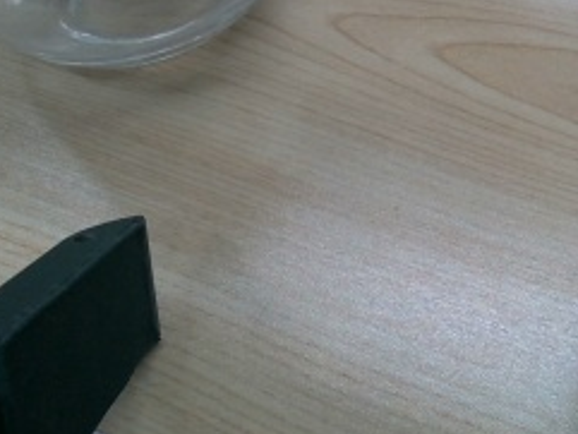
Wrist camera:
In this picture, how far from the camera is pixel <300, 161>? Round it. 12 centimeters, roughly.
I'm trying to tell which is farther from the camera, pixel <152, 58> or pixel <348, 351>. Pixel <152, 58>, I'd say.
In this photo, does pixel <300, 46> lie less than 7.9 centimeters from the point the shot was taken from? No
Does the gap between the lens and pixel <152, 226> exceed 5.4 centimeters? Yes
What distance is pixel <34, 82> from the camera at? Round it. 14 centimeters, roughly.
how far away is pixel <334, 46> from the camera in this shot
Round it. It's roughly 13 centimeters from the lens.
